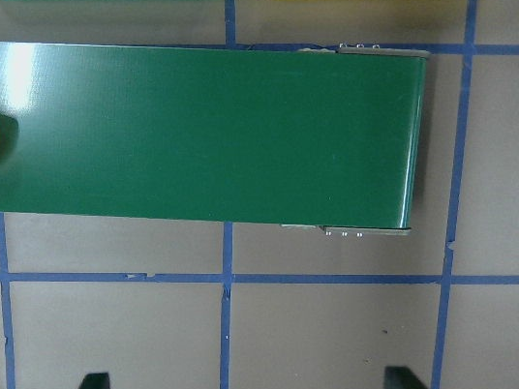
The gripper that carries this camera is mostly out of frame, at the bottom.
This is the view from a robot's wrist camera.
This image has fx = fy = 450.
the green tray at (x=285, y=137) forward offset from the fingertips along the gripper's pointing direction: 24.9 cm
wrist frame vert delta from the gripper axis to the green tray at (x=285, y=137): 10.1 cm up
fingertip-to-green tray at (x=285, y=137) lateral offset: 5.2 cm right
